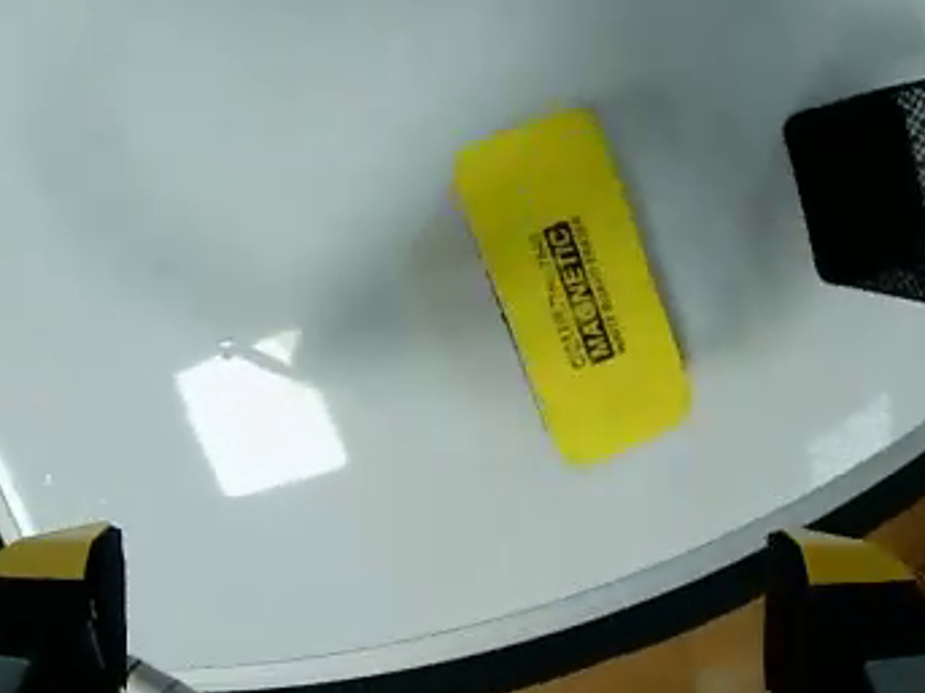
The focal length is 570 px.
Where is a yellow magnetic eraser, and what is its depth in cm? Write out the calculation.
Pixel: (543, 198)
Edge pixels: (505, 313), (646, 259)
Apparent size = √((646 − 505)² + (313 − 259)²) = 151 px
Physical size ≈ 4.8 cm
Depth = focal length × physical size ÷ apparent size = 570 × 4.8 ÷ 151 = 18.1 cm
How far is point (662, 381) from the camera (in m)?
0.175
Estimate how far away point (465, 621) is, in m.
0.211
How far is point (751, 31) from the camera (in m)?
0.190
